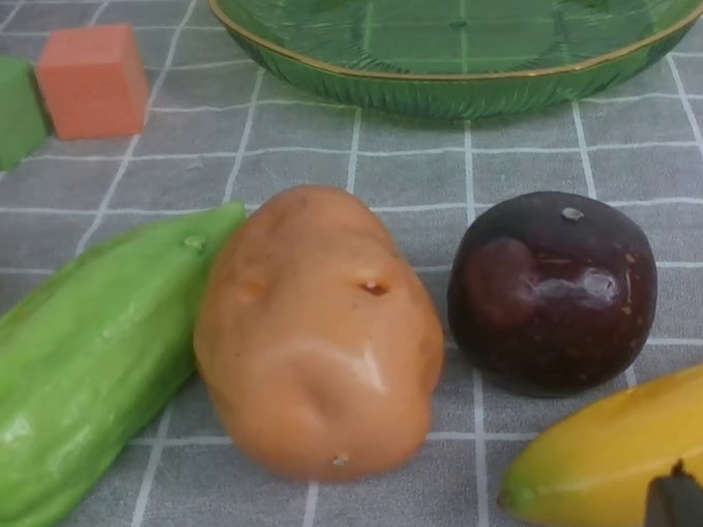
Which is further into the scene, the spot at pixel (x=201, y=403) or the spot at pixel (x=240, y=105)? Answer: the spot at pixel (x=240, y=105)
Range to the spot at pixel (x=622, y=479)? Answer: approximately 9.0 in
How much is the distance from the spot at pixel (x=602, y=260) to the spot at pixel (x=312, y=23)? Answer: approximately 11.7 in
Please compare the spot at pixel (x=532, y=436) and the spot at pixel (x=312, y=23) and say which is nearer to the camera. Answer: the spot at pixel (x=532, y=436)
how far away is the spot at pixel (x=602, y=260) from the camera in this shot Answer: approximately 10.3 in
How much distance separates the camera from the spot at pixel (x=163, y=342)? Answer: approximately 10.9 in
Using depth, how far is the spot at pixel (x=622, y=479) from the spot at pixel (x=532, y=436)? Answer: approximately 2.0 in
